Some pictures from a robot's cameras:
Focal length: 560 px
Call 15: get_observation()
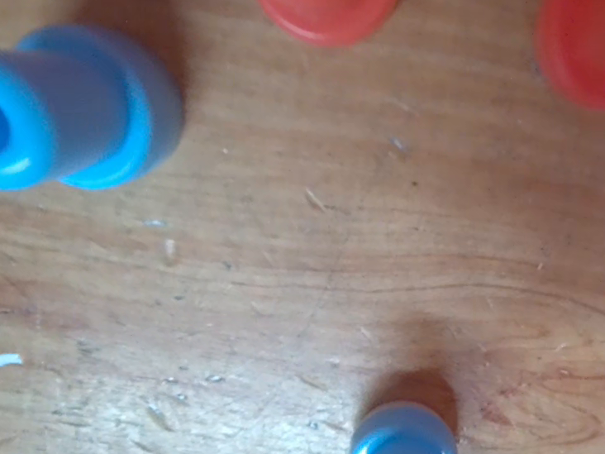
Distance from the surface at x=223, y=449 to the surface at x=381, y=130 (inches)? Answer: About 3.3 inches
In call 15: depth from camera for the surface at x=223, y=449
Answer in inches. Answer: About 5.6 inches
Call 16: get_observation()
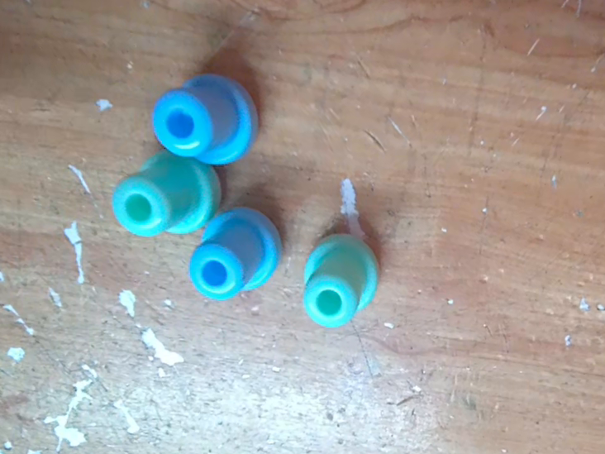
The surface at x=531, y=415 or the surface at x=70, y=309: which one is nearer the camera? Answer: The surface at x=531, y=415
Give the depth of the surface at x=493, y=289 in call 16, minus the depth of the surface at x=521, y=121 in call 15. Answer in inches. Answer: 3.4 inches
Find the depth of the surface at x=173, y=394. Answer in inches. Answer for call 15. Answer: About 5.6 inches
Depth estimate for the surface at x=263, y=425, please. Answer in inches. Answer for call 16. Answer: About 9.0 inches
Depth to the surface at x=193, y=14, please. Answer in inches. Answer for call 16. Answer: About 8.0 inches
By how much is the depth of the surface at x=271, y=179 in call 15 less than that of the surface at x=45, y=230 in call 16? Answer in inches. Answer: 4.2 inches
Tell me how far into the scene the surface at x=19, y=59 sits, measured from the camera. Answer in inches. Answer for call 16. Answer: About 8.6 inches
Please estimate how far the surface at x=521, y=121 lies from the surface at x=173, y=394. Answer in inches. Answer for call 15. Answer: About 3.9 inches
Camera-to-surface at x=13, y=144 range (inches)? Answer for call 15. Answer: About 3.6 inches
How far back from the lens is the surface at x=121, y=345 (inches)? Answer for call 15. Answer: About 5.5 inches
